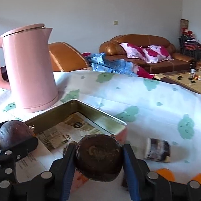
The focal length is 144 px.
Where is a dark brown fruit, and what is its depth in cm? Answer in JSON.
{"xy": [99, 156], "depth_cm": 10.3}
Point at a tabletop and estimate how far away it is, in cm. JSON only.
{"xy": [167, 108], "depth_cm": 32.2}
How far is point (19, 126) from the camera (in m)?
0.159
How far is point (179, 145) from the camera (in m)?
0.249
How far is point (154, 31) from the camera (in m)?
3.000
